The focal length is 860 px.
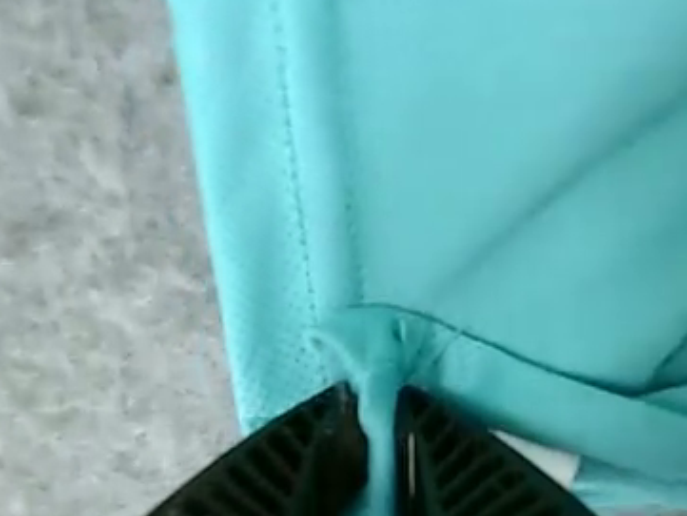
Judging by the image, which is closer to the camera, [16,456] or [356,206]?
[356,206]

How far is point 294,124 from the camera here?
0.366 ft

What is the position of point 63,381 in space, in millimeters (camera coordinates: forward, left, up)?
(138, 43, -19)

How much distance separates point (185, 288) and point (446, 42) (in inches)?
2.07

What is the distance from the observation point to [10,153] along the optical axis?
0.398ft

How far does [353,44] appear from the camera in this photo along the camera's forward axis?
0.11 metres

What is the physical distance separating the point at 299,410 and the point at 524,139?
0.155 feet

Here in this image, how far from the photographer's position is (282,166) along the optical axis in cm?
11.4

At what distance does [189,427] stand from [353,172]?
0.175 ft

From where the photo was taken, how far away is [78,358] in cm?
13.6

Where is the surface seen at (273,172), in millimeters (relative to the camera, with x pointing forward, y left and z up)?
(115, 9, 11)

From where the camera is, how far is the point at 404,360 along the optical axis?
126 millimetres

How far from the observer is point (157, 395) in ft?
0.46

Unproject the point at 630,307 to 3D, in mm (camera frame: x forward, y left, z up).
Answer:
(121, -41, -7)

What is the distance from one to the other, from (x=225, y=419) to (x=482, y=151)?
61mm

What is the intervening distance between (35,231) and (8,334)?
19 mm

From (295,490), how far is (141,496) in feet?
0.18

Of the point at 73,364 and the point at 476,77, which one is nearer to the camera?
the point at 476,77

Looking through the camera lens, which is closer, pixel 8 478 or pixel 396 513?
pixel 396 513

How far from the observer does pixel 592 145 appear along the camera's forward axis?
0.11m

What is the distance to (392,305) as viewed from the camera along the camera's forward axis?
0.12 metres
